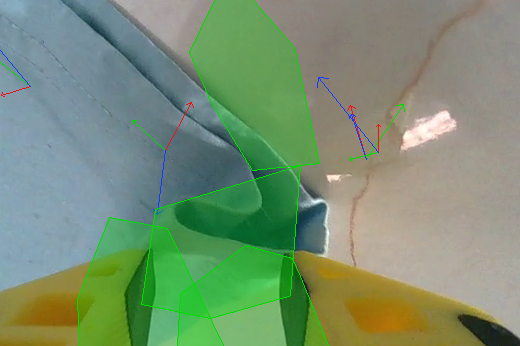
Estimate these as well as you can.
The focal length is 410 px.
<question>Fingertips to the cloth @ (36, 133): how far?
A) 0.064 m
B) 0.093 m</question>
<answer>A) 0.064 m</answer>
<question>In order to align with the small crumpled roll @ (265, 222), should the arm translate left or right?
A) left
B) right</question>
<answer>B) right</answer>
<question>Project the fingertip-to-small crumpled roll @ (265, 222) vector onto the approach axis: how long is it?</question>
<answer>0.016 m</answer>
